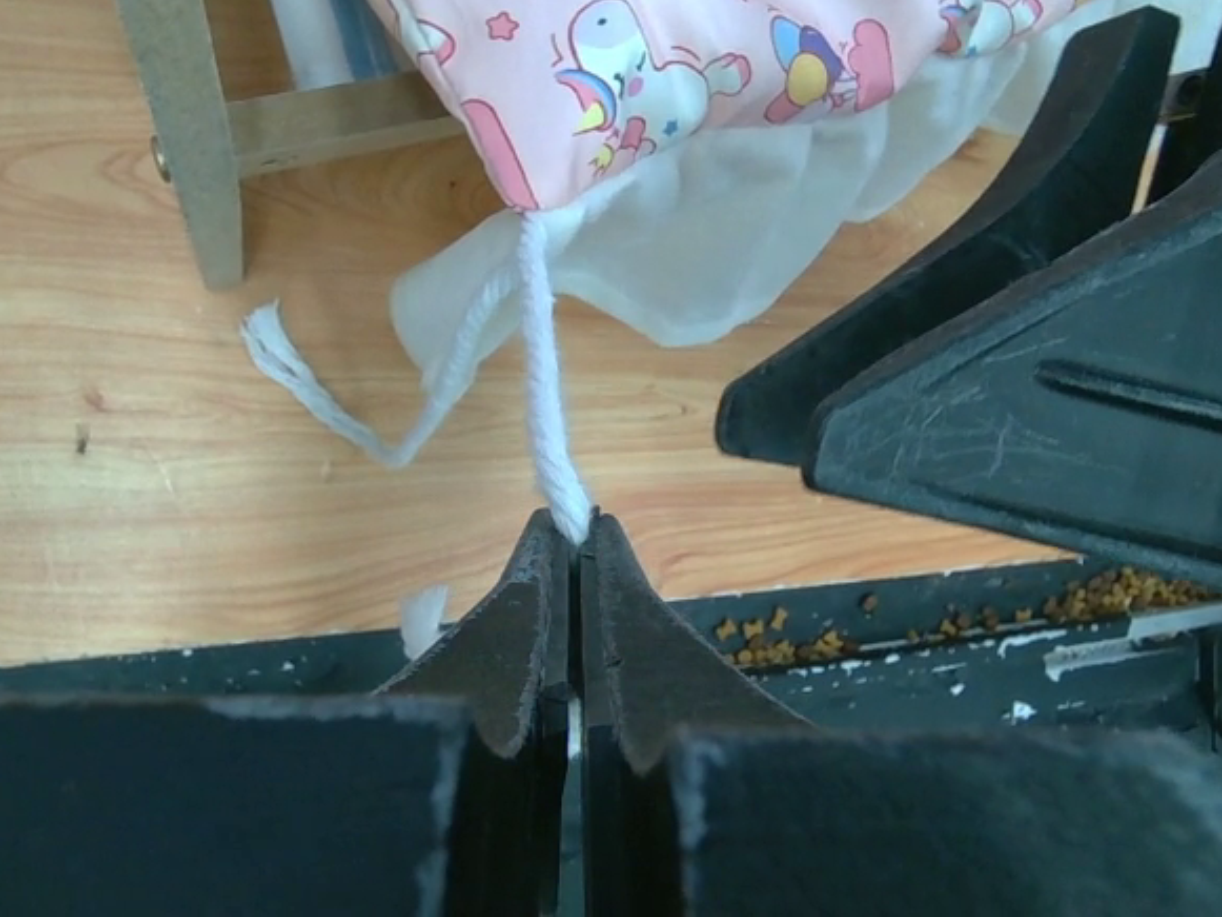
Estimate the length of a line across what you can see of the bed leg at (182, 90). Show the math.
Physical span ≈ 1.2 cm
Opposite edges: (148, 100), (219, 81)
Span in the image = sqrt((219 - 148)^2 + (100 - 81)^2) = 73 px
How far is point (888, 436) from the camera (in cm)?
12.6
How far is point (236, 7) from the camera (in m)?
0.32
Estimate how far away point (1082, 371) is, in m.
0.13
